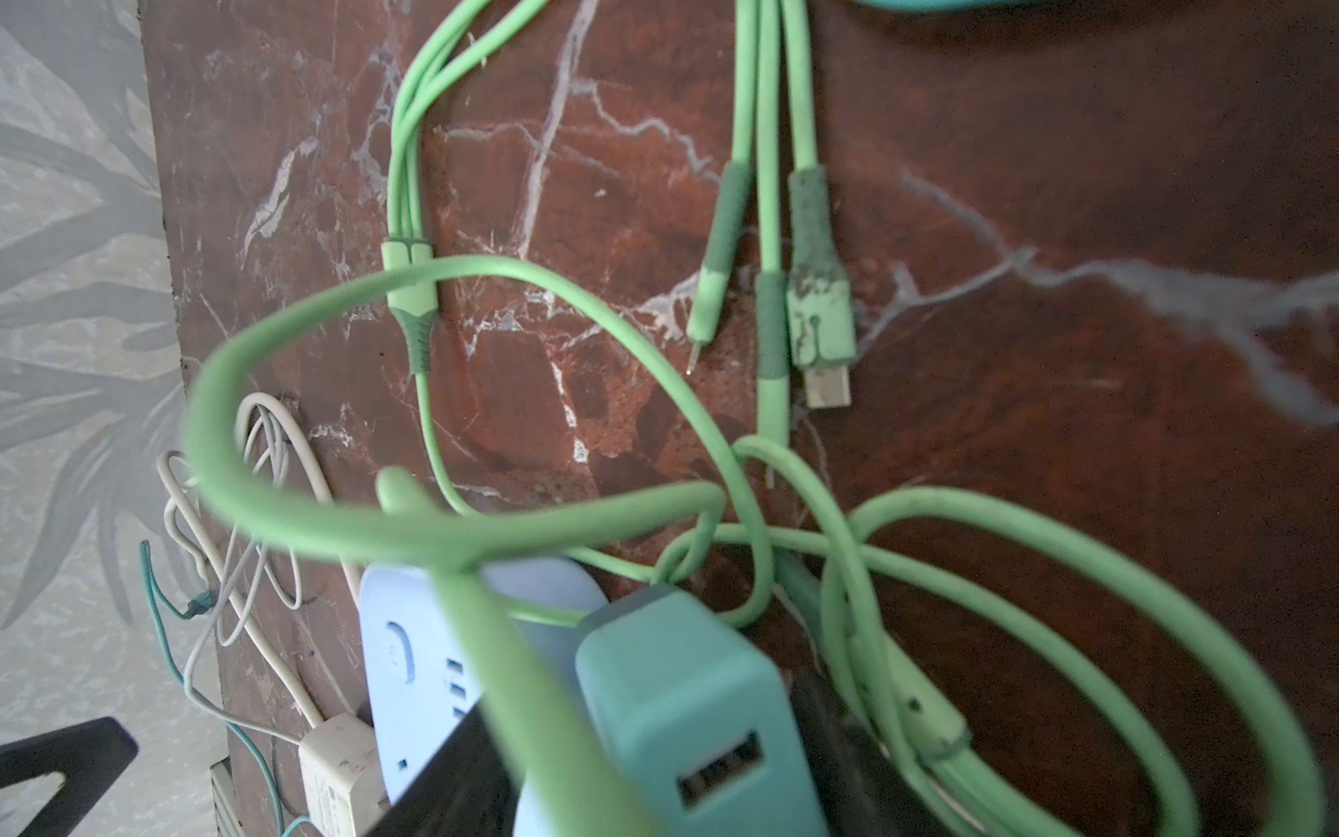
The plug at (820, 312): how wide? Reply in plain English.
From the image, the width of the plug at (820, 312) is estimated at 0.010 meters.

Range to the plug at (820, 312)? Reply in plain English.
The camera depth at the plug at (820, 312) is 0.083 meters.

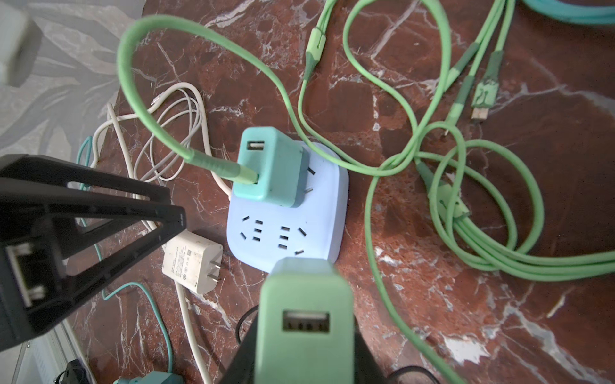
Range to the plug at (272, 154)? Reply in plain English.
The camera depth at the plug at (272, 154) is 0.120 meters.

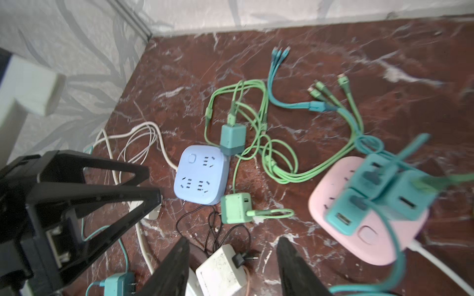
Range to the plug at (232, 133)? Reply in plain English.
The camera depth at the plug at (232, 133) is 0.277 meters.

